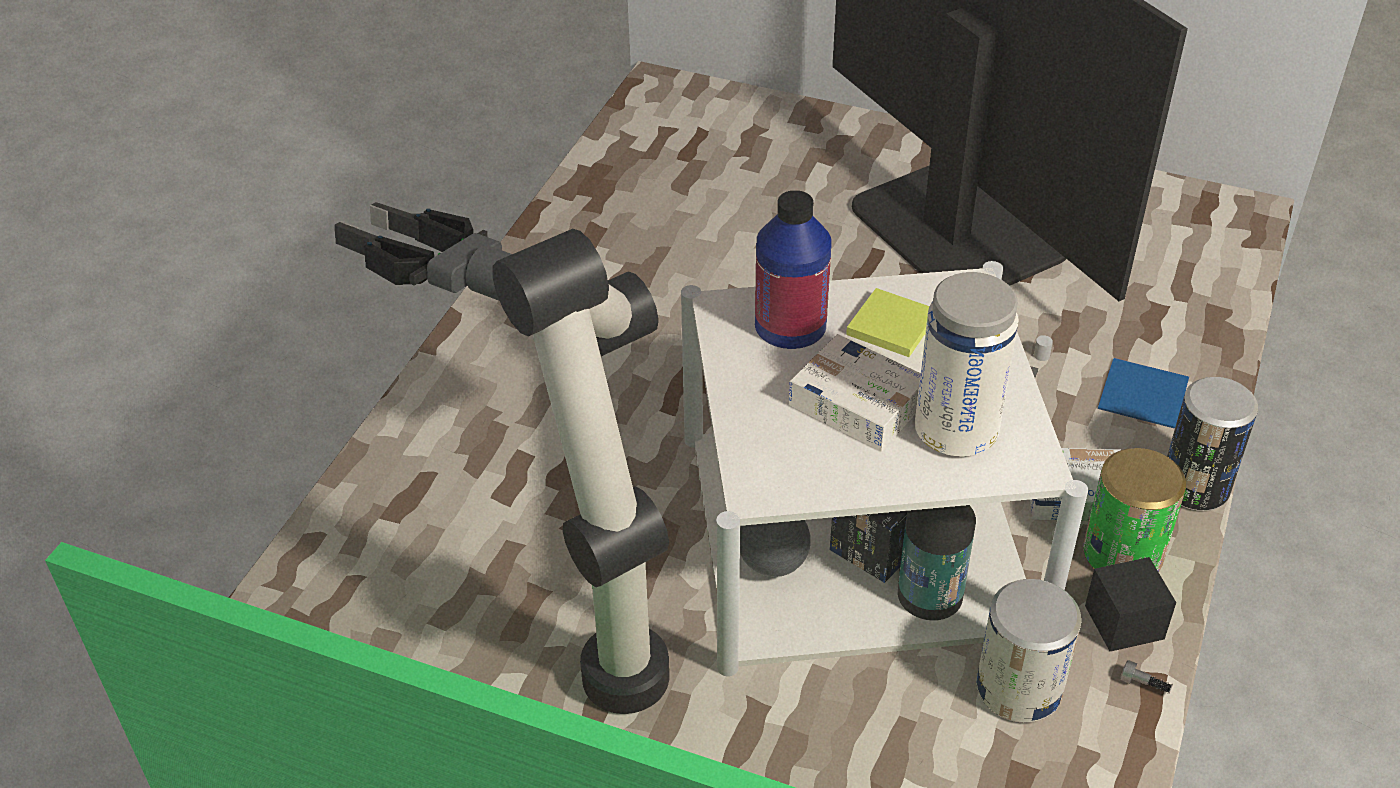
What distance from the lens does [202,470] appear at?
2533mm

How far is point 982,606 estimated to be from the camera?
4.714 ft

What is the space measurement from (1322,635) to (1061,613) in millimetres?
1155

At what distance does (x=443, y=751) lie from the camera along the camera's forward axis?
1181mm

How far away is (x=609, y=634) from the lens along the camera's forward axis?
1315 millimetres

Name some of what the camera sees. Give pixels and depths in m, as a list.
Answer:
- monitor (1016, 128): 1.661 m
- jar (966, 363): 1.230 m

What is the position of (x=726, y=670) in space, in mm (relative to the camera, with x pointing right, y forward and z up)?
(23, 1389, -241)

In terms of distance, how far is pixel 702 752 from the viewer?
1.34m

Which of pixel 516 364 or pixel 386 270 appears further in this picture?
pixel 516 364

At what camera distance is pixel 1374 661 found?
2245mm

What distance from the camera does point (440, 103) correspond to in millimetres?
3263

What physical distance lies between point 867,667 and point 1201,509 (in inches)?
14.82

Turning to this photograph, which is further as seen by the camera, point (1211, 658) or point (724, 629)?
point (1211, 658)

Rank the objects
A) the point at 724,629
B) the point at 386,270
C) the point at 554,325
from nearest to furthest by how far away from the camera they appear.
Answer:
the point at 554,325 → the point at 724,629 → the point at 386,270

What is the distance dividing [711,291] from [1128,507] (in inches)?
16.49

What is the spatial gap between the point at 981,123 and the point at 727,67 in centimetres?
46.2

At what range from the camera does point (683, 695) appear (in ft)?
4.53

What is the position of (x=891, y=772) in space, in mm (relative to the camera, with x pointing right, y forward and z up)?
(159, 1324, -315)
